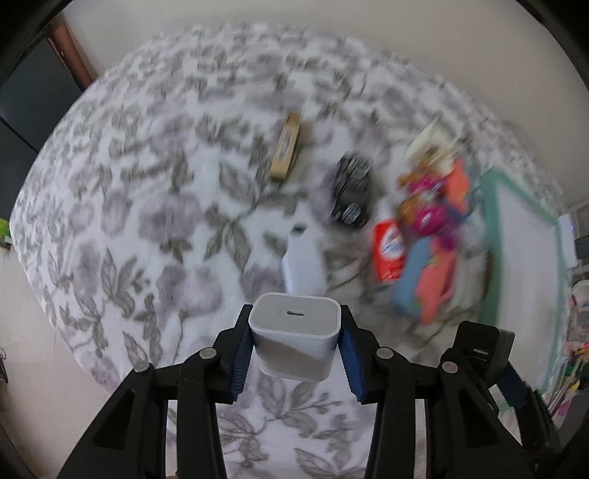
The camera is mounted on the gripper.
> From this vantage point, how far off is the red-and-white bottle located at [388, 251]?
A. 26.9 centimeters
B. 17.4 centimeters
B
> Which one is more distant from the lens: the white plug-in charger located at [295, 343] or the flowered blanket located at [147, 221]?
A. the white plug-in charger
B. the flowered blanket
B
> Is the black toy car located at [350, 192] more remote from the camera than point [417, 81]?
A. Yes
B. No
B
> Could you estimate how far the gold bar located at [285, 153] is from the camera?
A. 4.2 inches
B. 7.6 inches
B
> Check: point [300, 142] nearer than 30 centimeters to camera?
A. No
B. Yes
B
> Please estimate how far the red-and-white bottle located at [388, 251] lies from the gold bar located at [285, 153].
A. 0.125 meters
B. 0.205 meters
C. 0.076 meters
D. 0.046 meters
A
